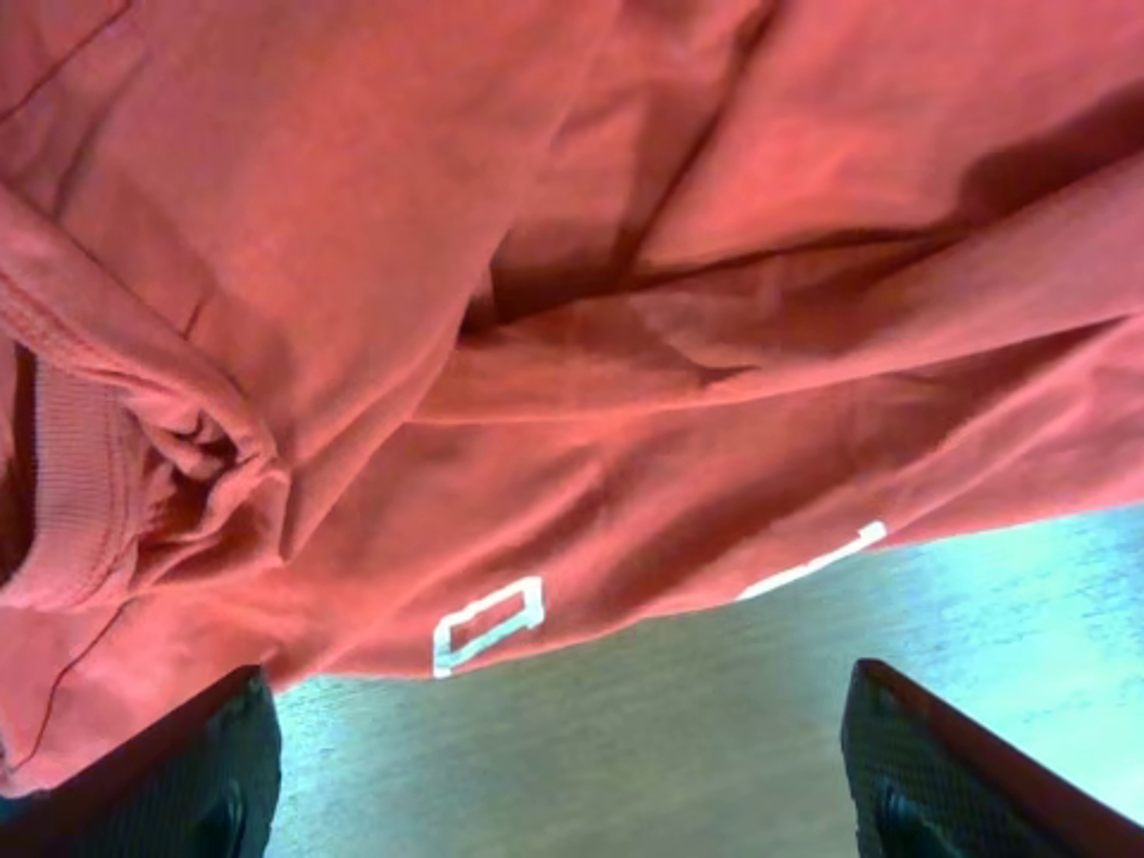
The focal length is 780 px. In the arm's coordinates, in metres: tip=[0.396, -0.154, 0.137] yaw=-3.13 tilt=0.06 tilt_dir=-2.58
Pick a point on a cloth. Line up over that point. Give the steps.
Cloth: pixel (520, 311)
Where the gripper would land: (539, 378)
Error right in the image: about -0.005 m
Error up in the image: about 0.012 m
Image right, in the arm's axes = (cos(yaw), sin(yaw)) = (cos(-3.13), sin(-3.13)) = (-1.000, -0.012)
Image up, in the arm's axes = (-sin(yaw), cos(yaw)) = (0.012, -1.000)
Move = error right * image right + error up * image up = -0.005 * (-1.000, -0.012) + 0.012 * (0.012, -1.000) = (0.005, -0.012) m
New position = tip + move = (0.396, -0.154) + (0.005, -0.012) = (0.401, -0.166) m
Distance to move = sqrt(0.005^2 + (-0.012)^2) = 0.013 m
Lined up before the move (within 0.02 m)? 0.013 < 0.02, so yes
